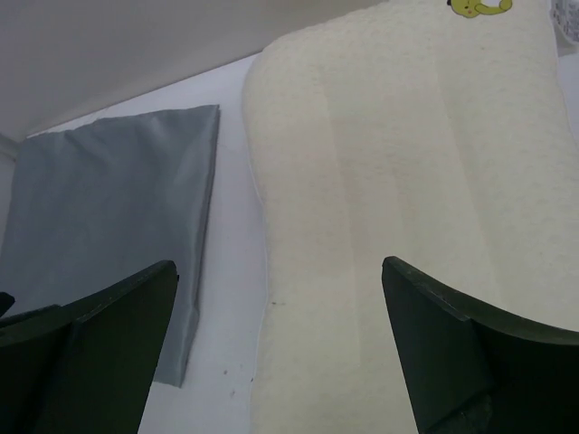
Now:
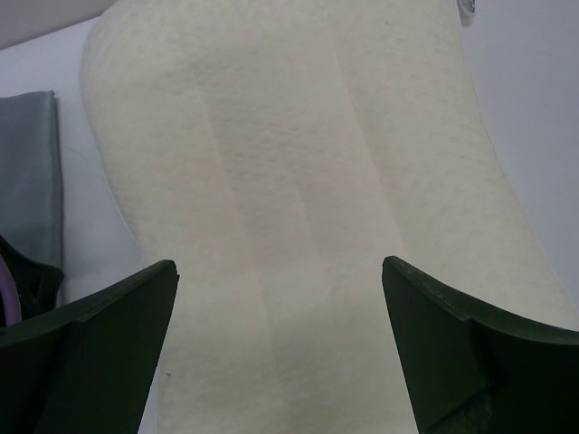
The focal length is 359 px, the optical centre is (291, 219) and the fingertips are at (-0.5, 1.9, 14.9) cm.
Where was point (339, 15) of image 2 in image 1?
[443, 44]
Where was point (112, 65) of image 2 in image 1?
[267, 82]
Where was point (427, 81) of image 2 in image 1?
[515, 95]
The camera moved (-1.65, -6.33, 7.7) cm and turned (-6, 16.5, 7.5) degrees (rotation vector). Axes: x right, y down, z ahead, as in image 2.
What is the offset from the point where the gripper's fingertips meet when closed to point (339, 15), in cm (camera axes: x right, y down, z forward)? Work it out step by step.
Same point in image 1: (443, 44)
Lens distortion: small, but the point shifts too little to triangulate reliably
Estimated depth: about 29.1 cm
Right of the camera: about 4.0 cm
Down from the camera: about -16.7 cm
Offset = (right, down, depth) - fingertips = (4.0, -16.7, 29.1) - (-0.5, 1.9, 14.9) = (4.5, -18.6, 14.2) cm
Between the fingers? no
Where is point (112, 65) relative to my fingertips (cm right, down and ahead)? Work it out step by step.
Same point in image 1: (267, 82)
Lens distortion: small
With the camera's turn undone = (267, 82) rotated by (6, -16.5, -7.5) degrees = (131, 37)
Disparity in y = 37 - 65 = -28 px
Pixels from centre = 37 - 219 = -182 px
Depth = (focal length * move down - pixels from centre * move ahead) / disparity = (359 * (-6.33) - (-182) * 7.7) / (-28) = (-2272.47 - (-1401.4)) / (-28) = -871.07 / (-28) = 31.1 cm
Right of the camera: about -15.7 cm
Down from the camera: about -13.5 cm
Offset = (right, down, depth) - fingertips = (-15.7, -13.5, 31.1) - (-0.5, 1.9, 14.9) = (-15.2, -15.4, 16.2) cm
Between the fingers? no
